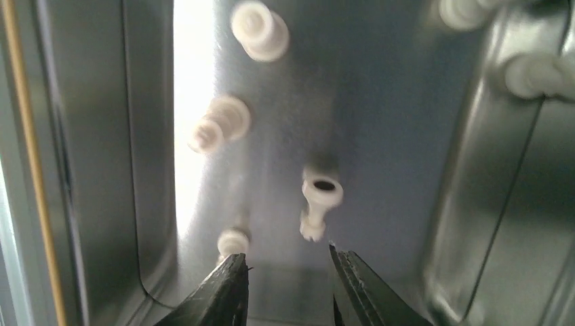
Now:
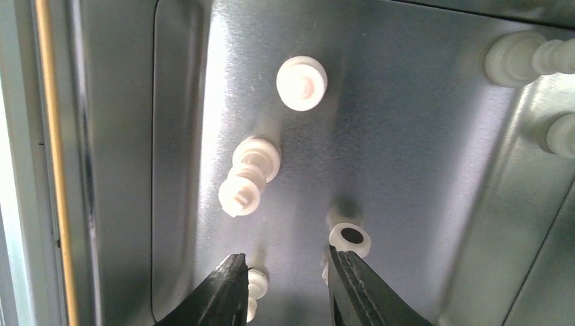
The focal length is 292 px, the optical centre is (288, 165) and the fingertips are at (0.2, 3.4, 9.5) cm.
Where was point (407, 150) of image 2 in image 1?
[373, 101]
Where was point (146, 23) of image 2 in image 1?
out of view
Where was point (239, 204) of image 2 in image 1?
[201, 139]
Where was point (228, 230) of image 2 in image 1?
[206, 191]
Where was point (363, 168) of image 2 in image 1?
[332, 120]
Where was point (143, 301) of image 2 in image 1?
[131, 275]
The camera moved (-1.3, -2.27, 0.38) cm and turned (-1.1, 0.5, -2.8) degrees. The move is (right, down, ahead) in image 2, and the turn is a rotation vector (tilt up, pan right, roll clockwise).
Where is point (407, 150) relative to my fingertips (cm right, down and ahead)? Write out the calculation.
In image 1: (373, 101)
Lens distortion: small
Corrected for the turn = (373, 101) rotated by (1.1, -0.5, 2.8) degrees = (374, 99)
Shift in y = 99 − 150 = -51 px
Pixels from centre = 99 − 165 = -66 px
Depth = (focal length × move down − pixels from centre × move ahead) / shift = (292 × (-2.27) − (-66) × 0.38) / (-51) = (-662.84 − (-25.08)) / (-51) = -637.76 / (-51) = 12.5 cm
Right of the camera = (x − centre x) × depth / focal length = (407 − 288) × 12.5 / 292 = 5.1 cm
Down from the camera = (y − centre y) × depth / focal length = (150 − 165) × 12.5 / 292 = -0.6 cm
From the fingertips = (right, down, depth) − fingertips = (5.1, -0.6, 12.5) − (0.2, 3.4, 9.5) = (4.9, -4.0, 3.0) cm
If I closed now, would that point be between the fingertips? no
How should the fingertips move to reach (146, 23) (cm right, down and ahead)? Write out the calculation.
In image 1: out of view, so can't triangulate
Depth ≈ 10.7 cm
Right of the camera = (x − centre x) × depth / focal length = (146 − 288) × 10.7 / 292 = -5.2 cm
Down from the camera = (y − centre y) × depth / focal length = (23 − 165) × 10.7 / 292 = -5.2 cm
From the fingertips = (right, down, depth) − fingertips = (-5.2, -5.2, 10.7) − (0.2, 3.4, 9.5) = (-5.4, -8.6, 1.2) cm
If I closed now, would that point be between the fingertips? no
